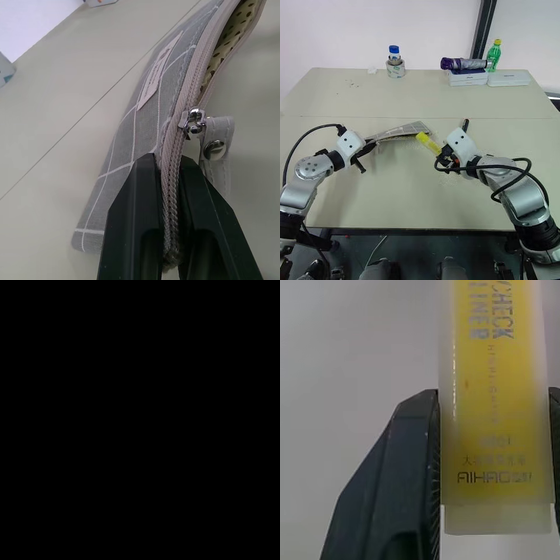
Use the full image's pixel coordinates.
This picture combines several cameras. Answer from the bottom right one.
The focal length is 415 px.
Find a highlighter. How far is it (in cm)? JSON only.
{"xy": [490, 309], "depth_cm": 9.2}
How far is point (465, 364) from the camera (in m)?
0.089
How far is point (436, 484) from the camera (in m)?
0.073
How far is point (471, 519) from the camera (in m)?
0.082
